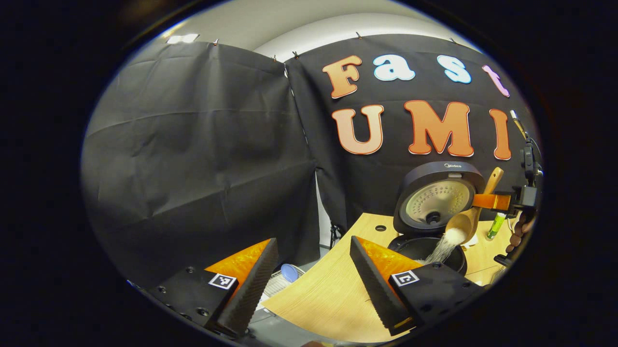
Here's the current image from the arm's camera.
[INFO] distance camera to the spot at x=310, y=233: 1158 mm.
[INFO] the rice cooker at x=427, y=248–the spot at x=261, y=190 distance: 707 mm.
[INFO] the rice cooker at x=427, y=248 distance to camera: 301 mm.
